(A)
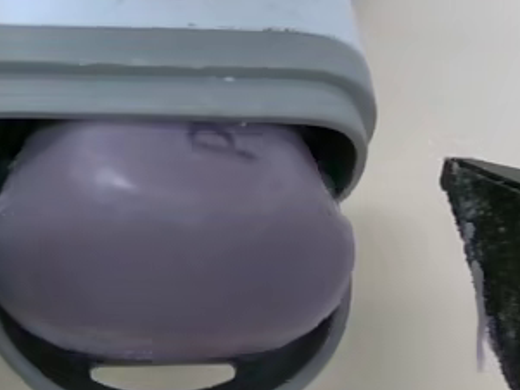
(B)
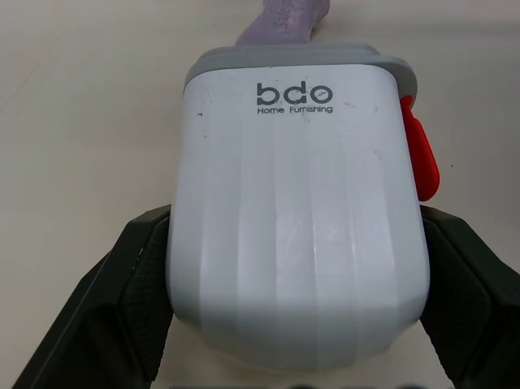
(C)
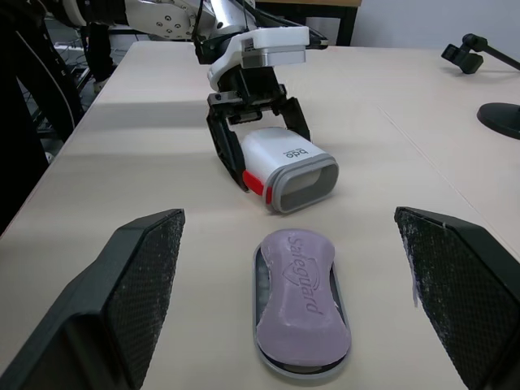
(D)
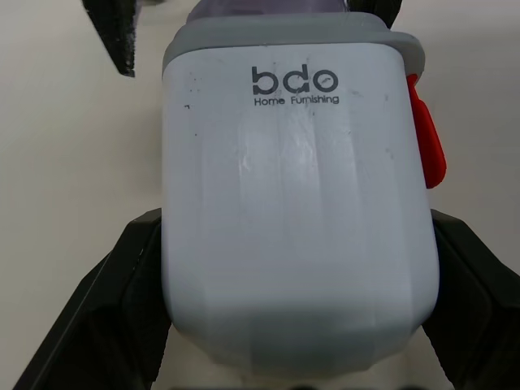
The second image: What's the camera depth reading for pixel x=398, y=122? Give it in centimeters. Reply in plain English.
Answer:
In camera coordinates, pixel x=398, y=122 has a depth of 8.2 cm.
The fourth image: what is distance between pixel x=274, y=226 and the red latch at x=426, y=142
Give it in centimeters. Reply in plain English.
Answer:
The Euclidean distance from pixel x=274, y=226 to the red latch at x=426, y=142 measures 4.9 cm.
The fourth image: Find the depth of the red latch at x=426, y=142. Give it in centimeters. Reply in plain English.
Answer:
The red latch at x=426, y=142 sits 8.2 cm from the camera.
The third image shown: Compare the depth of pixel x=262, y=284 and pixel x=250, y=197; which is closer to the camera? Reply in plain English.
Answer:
In the depth comparison of pixel x=262, y=284 and pixel x=250, y=197, the closer one is pixel x=262, y=284.
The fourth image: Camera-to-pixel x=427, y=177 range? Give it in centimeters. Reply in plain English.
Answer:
From the lens, pixel x=427, y=177 is about 8.3 cm away.
